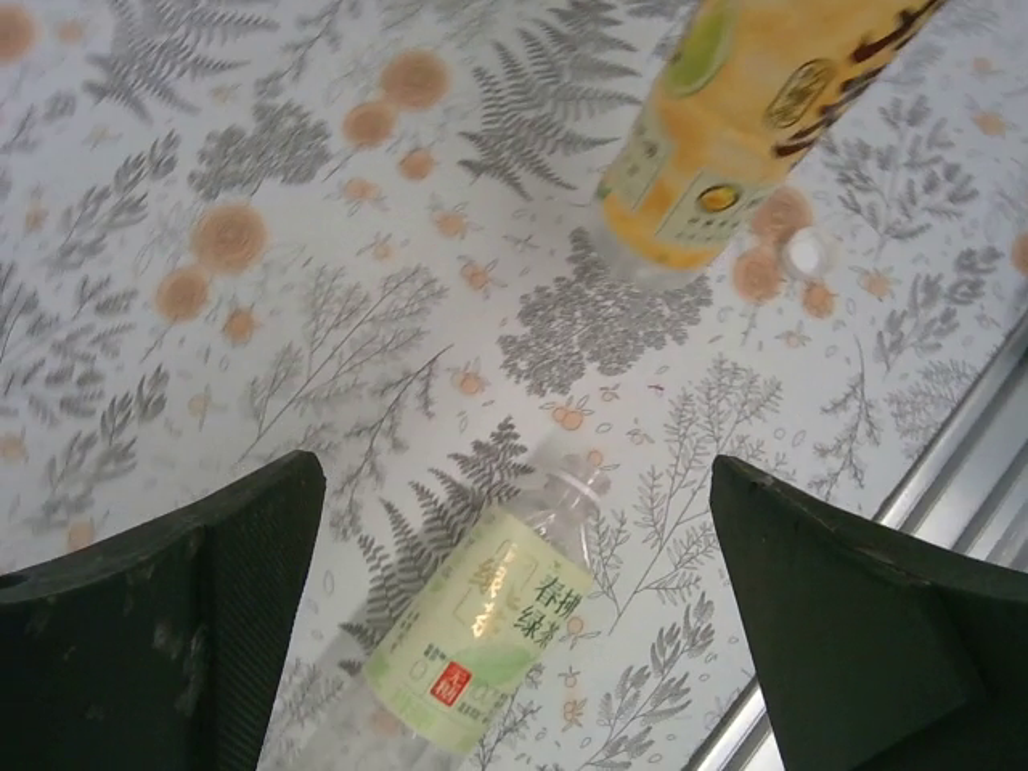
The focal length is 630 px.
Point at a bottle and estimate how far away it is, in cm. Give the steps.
Position in the image: (429, 691)
Edges: (416, 596), (524, 677)
Apparent size = √((524 − 416)² + (677 − 596)²) = 135 px
True size ≈ 6.2 cm
Depth = focal length × true size / apparent size = 630 × 6.2 / 135 = 28.9 cm
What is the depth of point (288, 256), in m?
0.36
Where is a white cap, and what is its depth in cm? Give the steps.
Position in the image: (808, 256)
Edges: (792, 277), (824, 234)
Apparent size = √((824 − 792)² + (277 − 234)²) = 54 px
True size ≈ 3.2 cm
Depth = focal length × true size / apparent size = 630 × 3.2 / 54 = 37.3 cm
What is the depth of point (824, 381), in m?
0.36
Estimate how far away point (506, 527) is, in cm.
28.6
